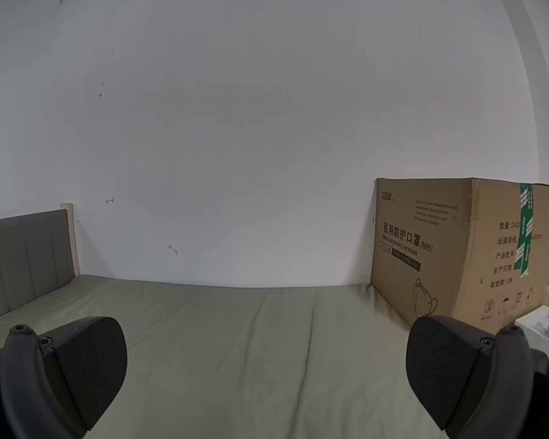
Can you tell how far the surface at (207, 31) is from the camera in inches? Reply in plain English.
About 37.6 inches.
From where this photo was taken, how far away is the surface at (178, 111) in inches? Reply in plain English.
About 39.8 inches.
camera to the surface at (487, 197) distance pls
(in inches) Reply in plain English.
It's roughly 19.4 inches from the lens.
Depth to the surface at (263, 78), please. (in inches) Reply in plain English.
39.4 inches.
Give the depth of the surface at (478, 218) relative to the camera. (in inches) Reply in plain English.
19.7 inches.
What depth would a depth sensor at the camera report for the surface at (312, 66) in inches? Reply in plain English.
Looks like 39.2 inches.
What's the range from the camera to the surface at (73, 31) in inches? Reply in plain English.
It's roughly 35.3 inches from the lens.
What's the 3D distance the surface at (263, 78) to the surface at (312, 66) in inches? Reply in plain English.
I'd say 9.1 inches.
